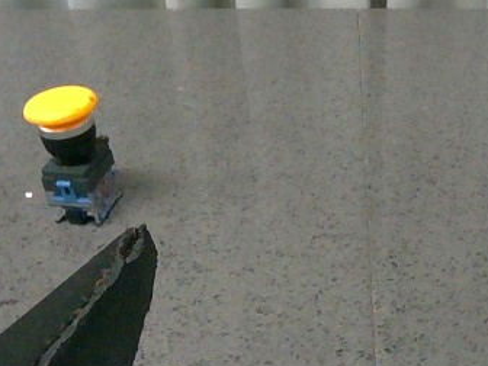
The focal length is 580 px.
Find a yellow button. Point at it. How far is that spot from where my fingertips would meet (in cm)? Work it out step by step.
Where the fingertips would meet: at (370, 241), depth ~ 10.0 cm
Yellow button: at (57, 108), depth ~ 31.5 cm
Ahead = object depth - fingertip depth = 31.5 - 10.0 = 21.5 cm
Right of the fingertips ~ -15.4 cm
Down from the fingertips ~ -2.4 cm
Total distance = sqrt(ahead**2 + right**2 + down**2) = sqrt(21.5**2 + (-15.4)**2 + (-2.4)**2) = 26.6 cm
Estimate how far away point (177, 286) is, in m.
0.302
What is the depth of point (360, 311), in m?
0.288
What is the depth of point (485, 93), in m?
0.483
